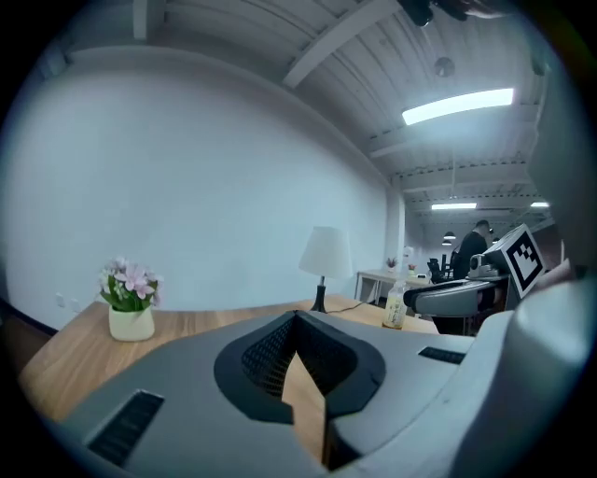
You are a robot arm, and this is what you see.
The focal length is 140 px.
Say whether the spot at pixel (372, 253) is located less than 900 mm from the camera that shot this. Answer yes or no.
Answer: No.
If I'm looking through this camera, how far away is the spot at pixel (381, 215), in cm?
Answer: Around 238.4 cm.
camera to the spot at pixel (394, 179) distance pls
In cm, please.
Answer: Around 250.7 cm.
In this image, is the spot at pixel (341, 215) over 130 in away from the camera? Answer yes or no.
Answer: No.
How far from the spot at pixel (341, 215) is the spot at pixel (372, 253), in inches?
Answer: Around 39.6 in.
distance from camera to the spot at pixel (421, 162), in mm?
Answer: Around 2007 mm.
